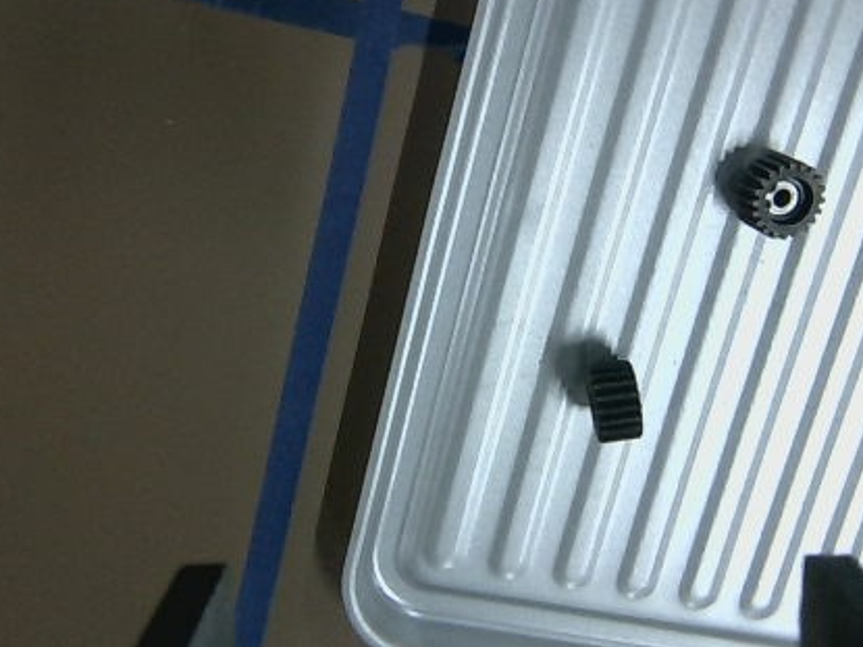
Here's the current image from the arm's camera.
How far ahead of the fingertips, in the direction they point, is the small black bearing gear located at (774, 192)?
10.3 cm
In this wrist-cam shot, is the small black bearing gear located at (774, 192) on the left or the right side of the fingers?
Right
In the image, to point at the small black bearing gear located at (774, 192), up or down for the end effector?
Up
